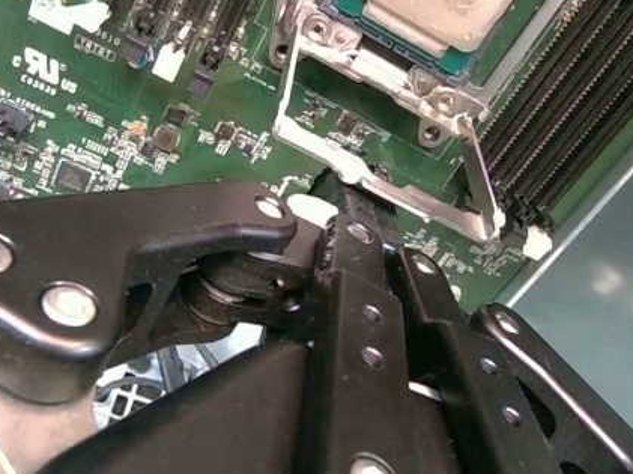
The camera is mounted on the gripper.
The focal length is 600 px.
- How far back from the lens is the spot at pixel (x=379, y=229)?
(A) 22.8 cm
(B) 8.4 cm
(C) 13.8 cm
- (C) 13.8 cm
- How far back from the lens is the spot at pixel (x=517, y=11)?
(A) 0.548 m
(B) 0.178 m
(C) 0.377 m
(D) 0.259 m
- (B) 0.178 m
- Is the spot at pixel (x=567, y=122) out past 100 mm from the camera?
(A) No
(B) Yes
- (B) Yes
